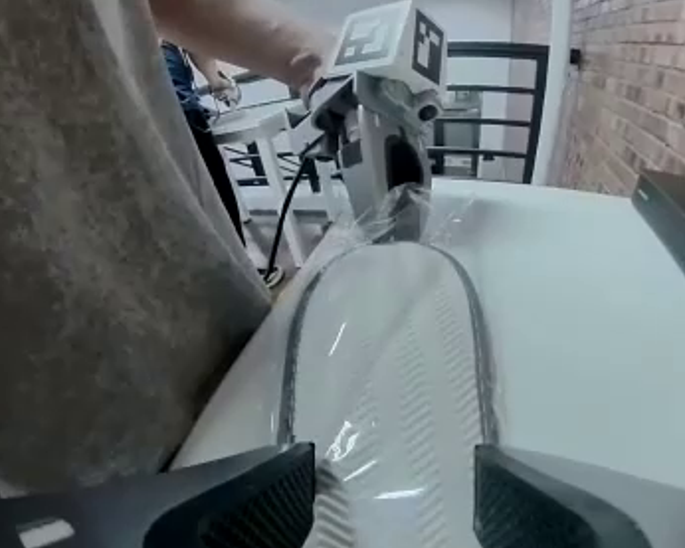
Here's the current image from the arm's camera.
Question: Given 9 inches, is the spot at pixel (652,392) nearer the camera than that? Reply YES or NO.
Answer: YES

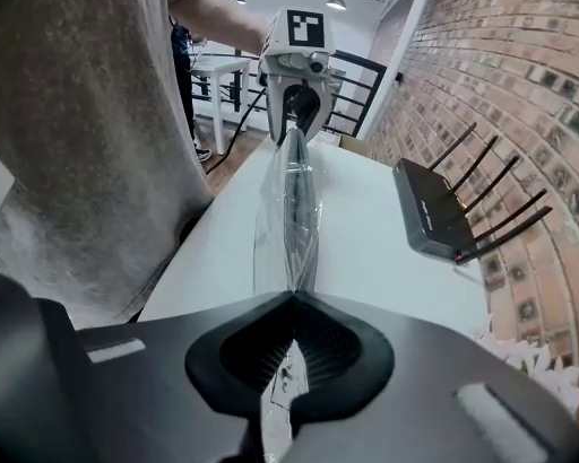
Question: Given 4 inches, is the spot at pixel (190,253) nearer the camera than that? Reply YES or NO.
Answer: NO

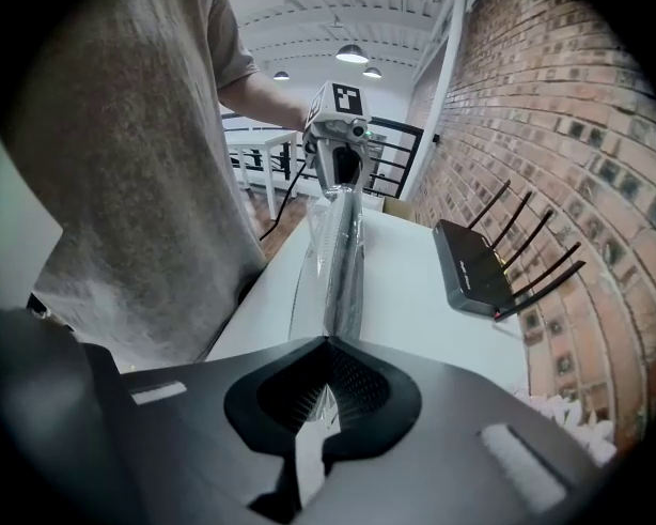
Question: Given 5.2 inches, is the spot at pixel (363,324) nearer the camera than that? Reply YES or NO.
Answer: NO

